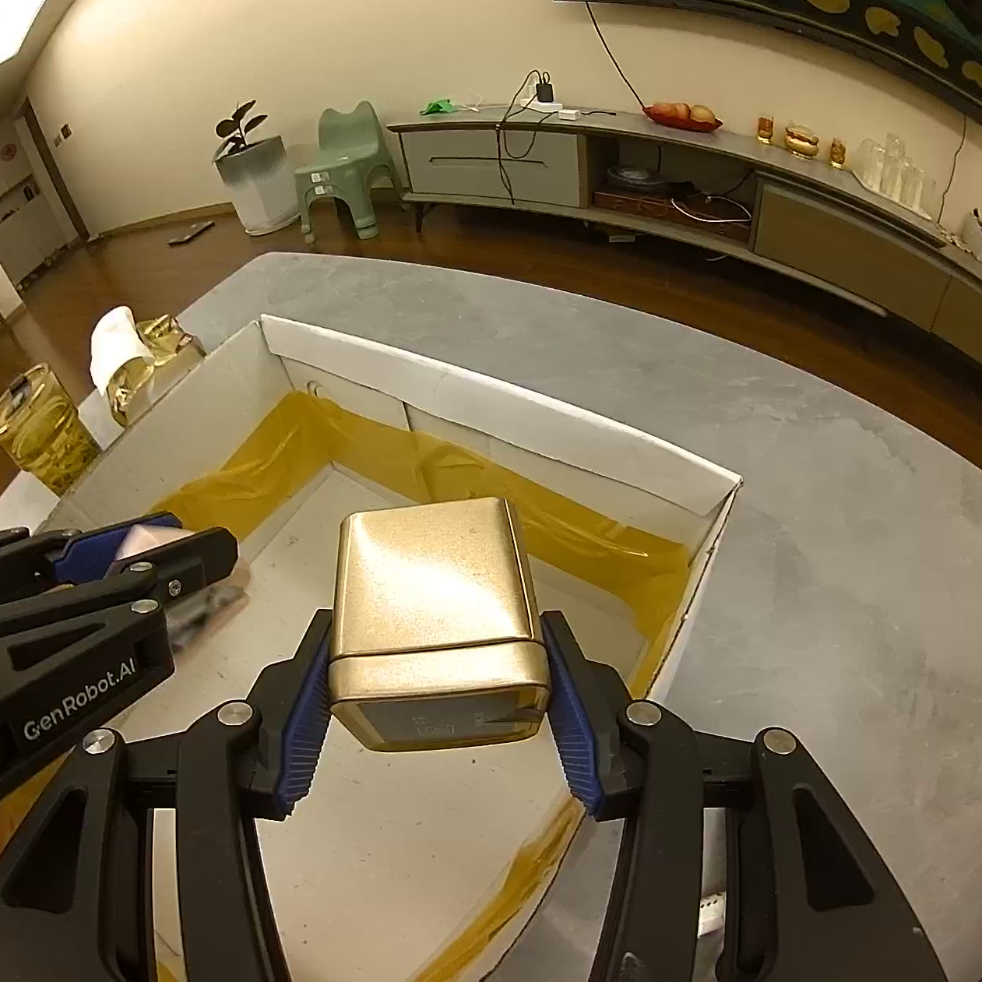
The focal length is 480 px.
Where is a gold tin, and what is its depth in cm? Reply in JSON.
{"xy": [436, 638], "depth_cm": 9.5}
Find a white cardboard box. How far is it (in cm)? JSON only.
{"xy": [397, 846], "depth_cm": 17.3}
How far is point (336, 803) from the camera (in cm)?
18.9
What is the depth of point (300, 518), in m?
0.291
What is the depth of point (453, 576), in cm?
10.5
